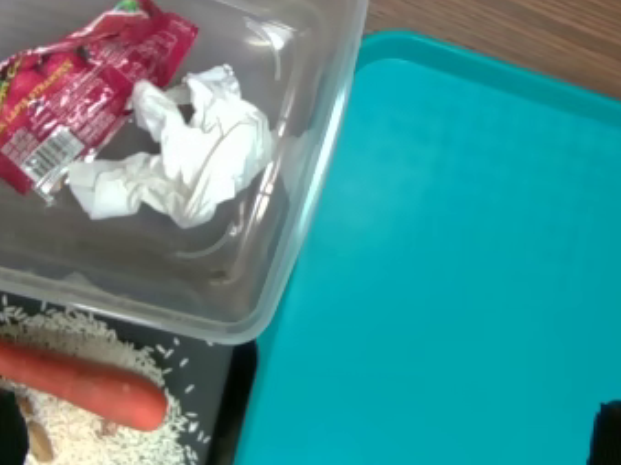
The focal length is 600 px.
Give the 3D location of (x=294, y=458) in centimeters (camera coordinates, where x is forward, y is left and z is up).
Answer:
(38.8, 1.1, -14.6)

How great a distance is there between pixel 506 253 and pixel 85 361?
0.275 m

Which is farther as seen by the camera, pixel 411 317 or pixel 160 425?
pixel 411 317

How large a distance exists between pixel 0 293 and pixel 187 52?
0.582ft

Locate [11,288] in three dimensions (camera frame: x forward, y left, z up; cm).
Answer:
(25.3, 12.7, -2.4)

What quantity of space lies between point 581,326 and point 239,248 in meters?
0.245

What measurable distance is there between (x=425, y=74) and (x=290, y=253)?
0.576ft

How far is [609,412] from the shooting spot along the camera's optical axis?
0.093m

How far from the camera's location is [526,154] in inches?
15.60

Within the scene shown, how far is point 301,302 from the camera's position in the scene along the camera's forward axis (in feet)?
1.247

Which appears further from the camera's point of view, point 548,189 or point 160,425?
point 548,189

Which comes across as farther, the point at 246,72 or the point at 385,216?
the point at 385,216

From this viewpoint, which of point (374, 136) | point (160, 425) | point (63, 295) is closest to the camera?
point (63, 295)

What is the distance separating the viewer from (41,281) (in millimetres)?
258

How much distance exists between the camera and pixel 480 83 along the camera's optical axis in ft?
1.261

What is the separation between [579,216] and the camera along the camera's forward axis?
0.408 meters

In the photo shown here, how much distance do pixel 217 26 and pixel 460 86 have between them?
0.159 metres

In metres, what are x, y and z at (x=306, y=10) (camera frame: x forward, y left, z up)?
(0.345, 0.002, 0.131)

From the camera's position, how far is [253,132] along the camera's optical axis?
1.066ft

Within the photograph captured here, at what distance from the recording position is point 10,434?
9.3 cm

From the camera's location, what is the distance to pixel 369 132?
377 mm

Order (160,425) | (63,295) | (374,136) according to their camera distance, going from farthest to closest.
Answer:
(374,136) > (160,425) > (63,295)

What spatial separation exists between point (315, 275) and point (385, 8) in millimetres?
175
